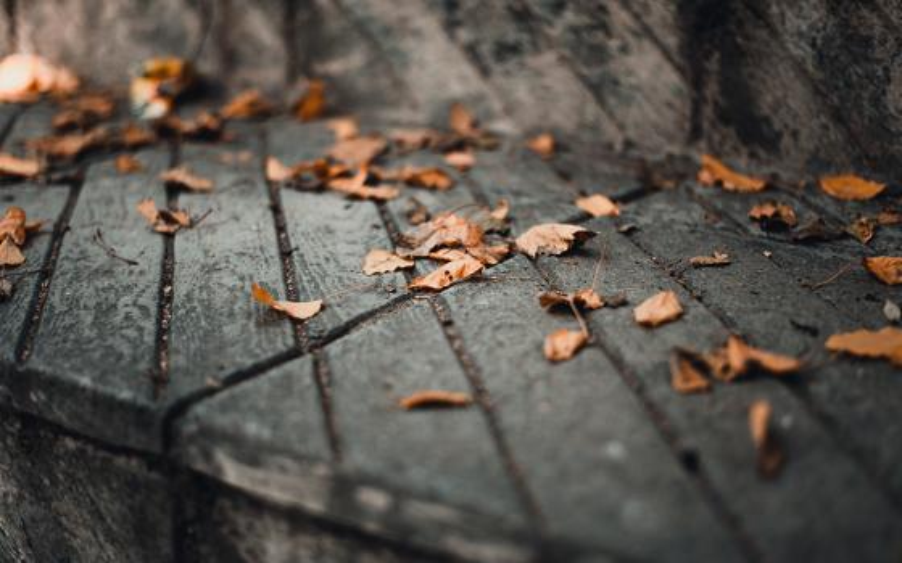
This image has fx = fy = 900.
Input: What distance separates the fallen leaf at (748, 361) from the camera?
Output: The fallen leaf at (748, 361) is at a depth of 50.4 cm.
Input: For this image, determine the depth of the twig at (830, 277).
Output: In camera coordinates, the twig at (830, 277) has a depth of 60.3 cm.
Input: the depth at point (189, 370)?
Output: The distance between the camera and point (189, 370) comes out to 52.7 cm.
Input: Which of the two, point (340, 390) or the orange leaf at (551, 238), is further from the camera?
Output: Given point (340, 390) and the orange leaf at (551, 238), the farther one from the lens is the orange leaf at (551, 238).
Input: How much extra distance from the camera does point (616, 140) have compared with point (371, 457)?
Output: The distance from the camera to point (616, 140) minus the distance to point (371, 457) comes out to 36.8 cm.
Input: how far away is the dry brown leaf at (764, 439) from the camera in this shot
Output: From the viewpoint of this photo, the dry brown leaf at (764, 439) is 45.7 cm away.
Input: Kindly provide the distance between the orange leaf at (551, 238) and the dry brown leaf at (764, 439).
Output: The 3D distance between the orange leaf at (551, 238) and the dry brown leaf at (764, 439) comes to 23.4 cm.
